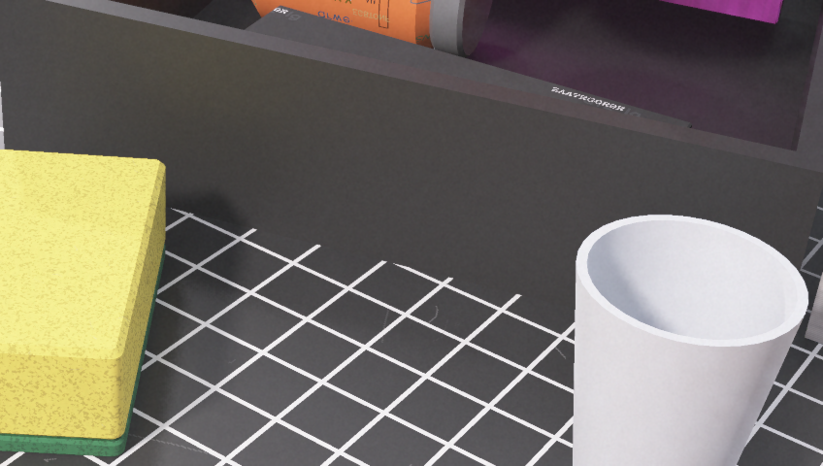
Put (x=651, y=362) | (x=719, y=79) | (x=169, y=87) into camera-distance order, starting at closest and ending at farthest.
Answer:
(x=651, y=362) < (x=169, y=87) < (x=719, y=79)

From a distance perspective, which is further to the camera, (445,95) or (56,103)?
(56,103)

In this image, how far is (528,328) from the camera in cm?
53.9

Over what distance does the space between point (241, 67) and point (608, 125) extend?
13.1 centimetres

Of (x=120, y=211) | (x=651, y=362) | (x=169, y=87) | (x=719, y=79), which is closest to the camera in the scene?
(x=651, y=362)

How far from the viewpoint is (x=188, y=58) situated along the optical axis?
0.55 m

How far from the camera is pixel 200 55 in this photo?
54.7cm

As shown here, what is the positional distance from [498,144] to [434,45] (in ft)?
0.54

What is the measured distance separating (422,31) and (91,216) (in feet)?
0.73

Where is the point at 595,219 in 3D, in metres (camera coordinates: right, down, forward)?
(0.063, -0.005, 0.531)

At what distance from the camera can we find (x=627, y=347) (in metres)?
0.42

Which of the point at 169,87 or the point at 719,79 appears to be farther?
the point at 719,79

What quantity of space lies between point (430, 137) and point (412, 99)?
0.01 meters

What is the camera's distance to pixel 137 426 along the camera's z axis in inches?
18.78

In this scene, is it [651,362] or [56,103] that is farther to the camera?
[56,103]

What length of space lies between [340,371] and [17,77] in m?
0.17

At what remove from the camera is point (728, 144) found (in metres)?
0.51

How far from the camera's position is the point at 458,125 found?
52.9 centimetres

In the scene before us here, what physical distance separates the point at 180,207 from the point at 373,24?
14.4cm

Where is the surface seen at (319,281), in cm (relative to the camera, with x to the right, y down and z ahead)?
(-3.3, 1.7, 55.2)

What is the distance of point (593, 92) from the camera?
27.21 inches

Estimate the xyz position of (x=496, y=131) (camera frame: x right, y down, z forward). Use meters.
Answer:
(0.029, -0.035, 0.526)

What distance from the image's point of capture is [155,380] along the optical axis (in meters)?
0.50
